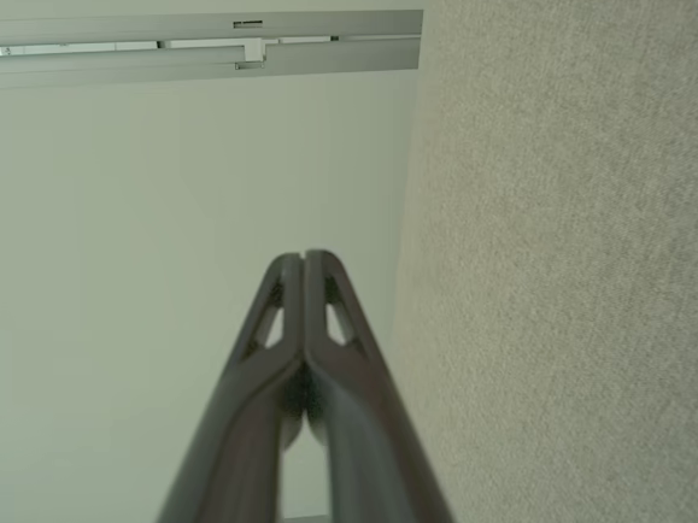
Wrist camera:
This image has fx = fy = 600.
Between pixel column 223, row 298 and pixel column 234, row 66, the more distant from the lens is pixel column 223, row 298.
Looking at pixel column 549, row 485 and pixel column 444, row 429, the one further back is pixel column 444, row 429.
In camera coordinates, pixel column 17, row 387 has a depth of 85.6 cm.
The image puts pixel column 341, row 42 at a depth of 67.4 cm.
